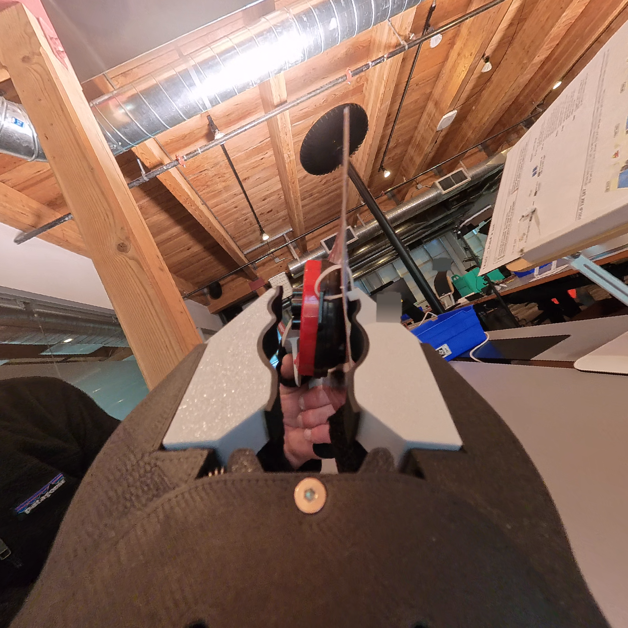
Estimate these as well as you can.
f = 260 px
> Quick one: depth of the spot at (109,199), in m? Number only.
1.00
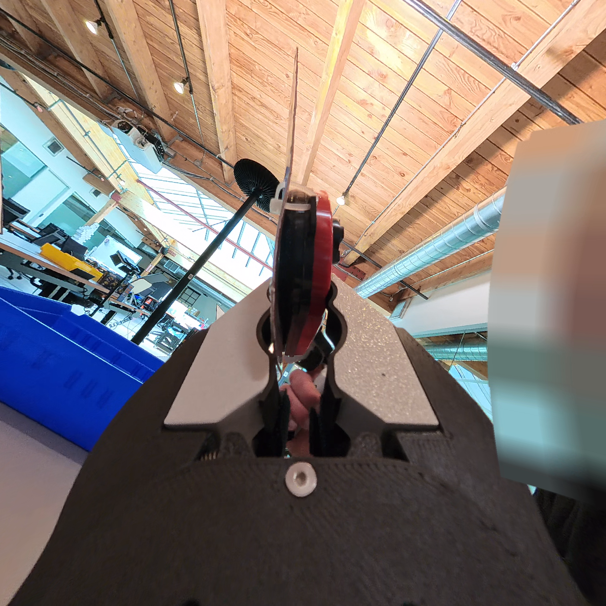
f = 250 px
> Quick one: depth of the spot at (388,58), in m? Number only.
2.04
